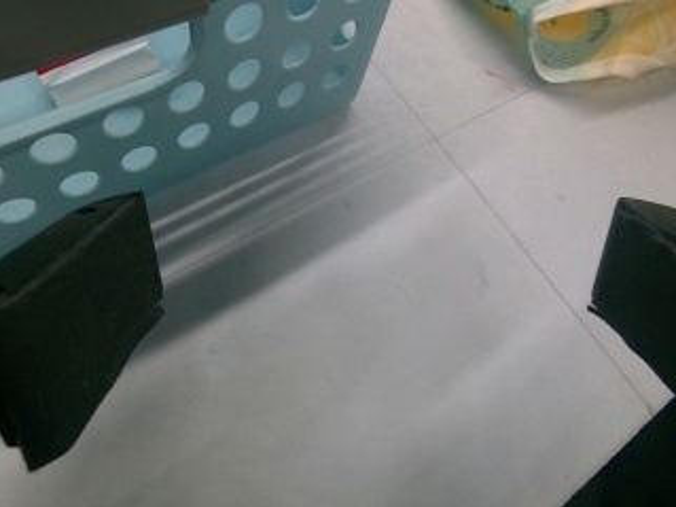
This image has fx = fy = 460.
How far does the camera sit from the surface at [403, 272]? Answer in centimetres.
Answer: About 13.9 centimetres
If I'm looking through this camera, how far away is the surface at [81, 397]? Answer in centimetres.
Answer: About 6.7 centimetres
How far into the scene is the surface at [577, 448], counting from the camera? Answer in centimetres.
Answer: About 12.6 centimetres
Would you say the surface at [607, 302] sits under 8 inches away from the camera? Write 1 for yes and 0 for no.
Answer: 1
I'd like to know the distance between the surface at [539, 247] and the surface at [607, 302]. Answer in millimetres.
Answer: About 67 millimetres
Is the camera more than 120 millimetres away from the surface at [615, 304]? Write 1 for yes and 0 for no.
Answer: 0
